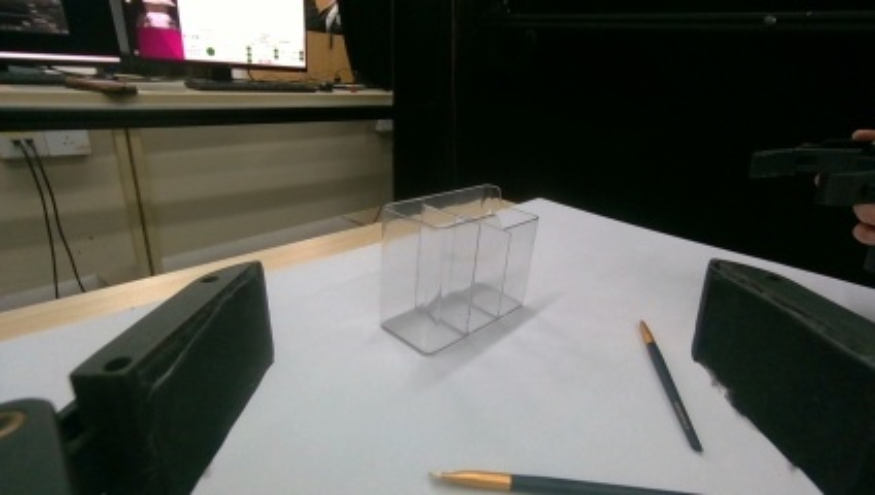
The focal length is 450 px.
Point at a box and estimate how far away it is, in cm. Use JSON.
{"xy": [455, 265], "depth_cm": 31.3}
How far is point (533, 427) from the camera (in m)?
0.270
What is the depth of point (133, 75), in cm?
147.5
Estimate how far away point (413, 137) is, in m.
1.445
